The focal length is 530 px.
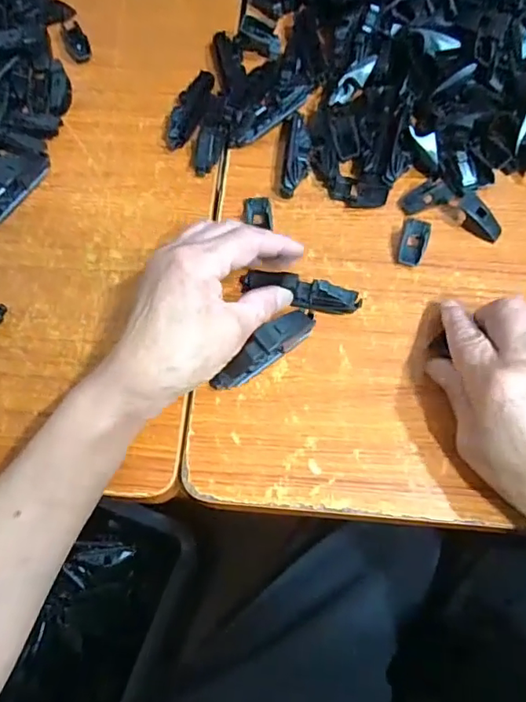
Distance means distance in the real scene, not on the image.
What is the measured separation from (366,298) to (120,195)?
0.209m

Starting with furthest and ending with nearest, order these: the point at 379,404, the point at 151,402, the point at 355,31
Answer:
1. the point at 355,31
2. the point at 379,404
3. the point at 151,402

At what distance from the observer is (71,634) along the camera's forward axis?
2.268 ft

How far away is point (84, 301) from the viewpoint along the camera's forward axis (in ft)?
1.234

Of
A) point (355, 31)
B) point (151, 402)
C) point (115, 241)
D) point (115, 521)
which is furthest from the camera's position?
point (115, 521)

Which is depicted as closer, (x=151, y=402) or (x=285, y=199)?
(x=151, y=402)

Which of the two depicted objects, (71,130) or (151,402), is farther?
(71,130)

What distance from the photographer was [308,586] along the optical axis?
397 mm

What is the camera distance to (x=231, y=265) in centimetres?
31.9

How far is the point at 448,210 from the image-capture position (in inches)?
15.91

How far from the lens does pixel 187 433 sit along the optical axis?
0.336 metres

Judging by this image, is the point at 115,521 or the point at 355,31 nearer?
the point at 355,31

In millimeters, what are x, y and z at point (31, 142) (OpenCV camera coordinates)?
(-188, -169, 428)

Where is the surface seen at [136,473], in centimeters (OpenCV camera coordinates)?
(-7.8, 7.6, 32.5)

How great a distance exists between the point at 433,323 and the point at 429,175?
0.126 m

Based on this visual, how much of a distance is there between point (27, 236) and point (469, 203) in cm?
33.4

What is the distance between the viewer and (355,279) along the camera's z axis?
382mm

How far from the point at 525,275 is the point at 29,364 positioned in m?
0.358

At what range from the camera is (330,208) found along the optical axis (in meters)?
0.408

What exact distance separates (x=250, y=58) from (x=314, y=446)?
34.9 centimetres

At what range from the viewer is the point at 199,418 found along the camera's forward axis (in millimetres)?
338

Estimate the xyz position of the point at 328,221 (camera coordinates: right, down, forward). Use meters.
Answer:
(0.050, -0.099, 0.403)

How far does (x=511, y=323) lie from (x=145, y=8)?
450 mm
